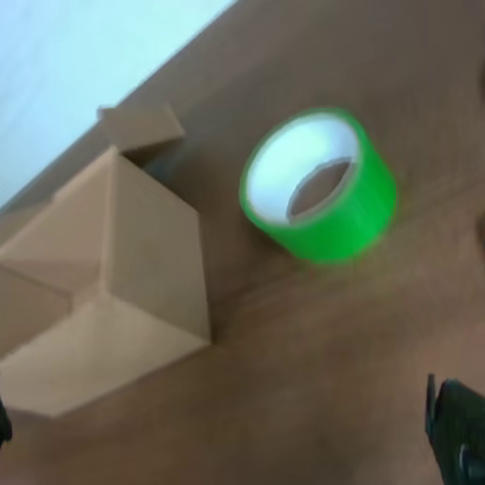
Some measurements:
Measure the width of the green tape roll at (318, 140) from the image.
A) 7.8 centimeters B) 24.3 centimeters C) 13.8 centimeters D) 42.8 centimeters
A

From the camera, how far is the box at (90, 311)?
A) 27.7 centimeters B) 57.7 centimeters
A

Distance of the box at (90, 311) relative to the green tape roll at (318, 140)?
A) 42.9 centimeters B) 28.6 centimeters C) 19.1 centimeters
C

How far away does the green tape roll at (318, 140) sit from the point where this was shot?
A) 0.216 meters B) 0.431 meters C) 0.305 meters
C

